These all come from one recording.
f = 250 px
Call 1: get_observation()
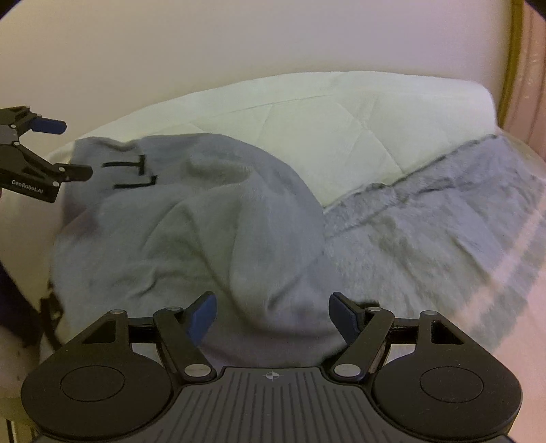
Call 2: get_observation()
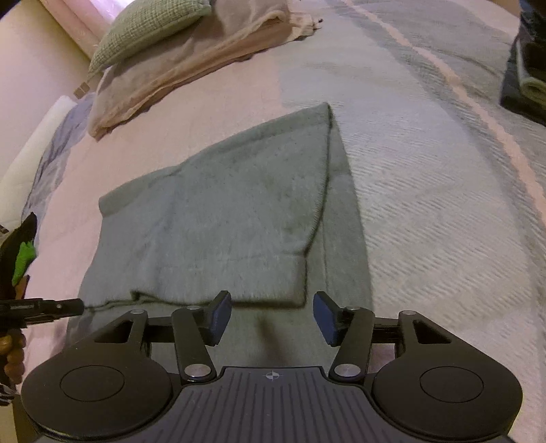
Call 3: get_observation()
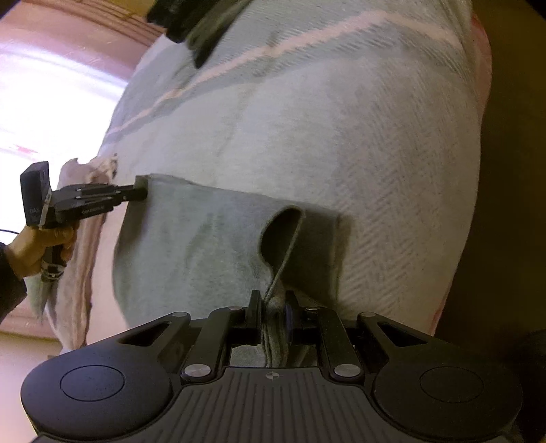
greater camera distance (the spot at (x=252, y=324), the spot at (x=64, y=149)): The spot at (x=64, y=149)
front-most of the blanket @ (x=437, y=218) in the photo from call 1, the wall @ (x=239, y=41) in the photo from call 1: The wall
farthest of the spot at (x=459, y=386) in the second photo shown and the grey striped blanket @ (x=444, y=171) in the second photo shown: The grey striped blanket @ (x=444, y=171) in the second photo shown
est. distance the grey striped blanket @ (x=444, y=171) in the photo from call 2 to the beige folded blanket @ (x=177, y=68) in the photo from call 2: 23.6 inches
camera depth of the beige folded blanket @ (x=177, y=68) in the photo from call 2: 20.1 inches
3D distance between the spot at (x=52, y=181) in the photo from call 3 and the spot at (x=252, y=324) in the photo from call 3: 71.8 inches
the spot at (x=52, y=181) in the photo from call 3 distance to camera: 46.8 inches
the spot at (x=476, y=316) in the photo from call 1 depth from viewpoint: 11.5 inches
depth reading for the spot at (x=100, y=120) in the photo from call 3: 56.5 inches
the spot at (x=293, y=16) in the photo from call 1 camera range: 12.8 inches
